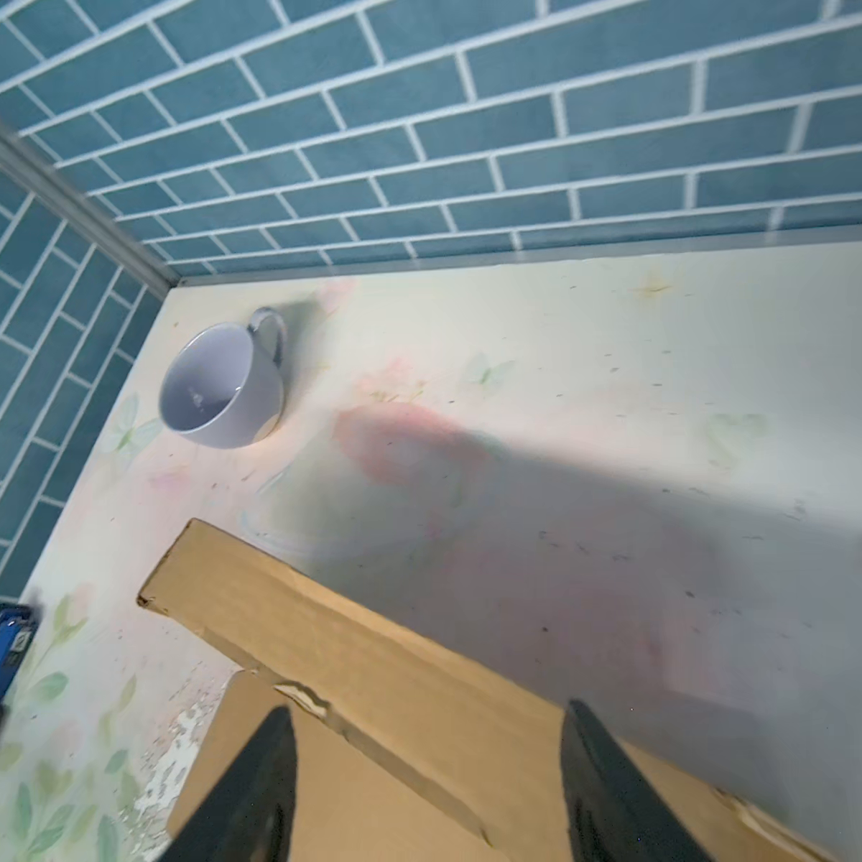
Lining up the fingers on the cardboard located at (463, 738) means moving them 1.7cm right and 8.7cm down.
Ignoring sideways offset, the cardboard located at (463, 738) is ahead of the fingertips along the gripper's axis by 5.6cm.
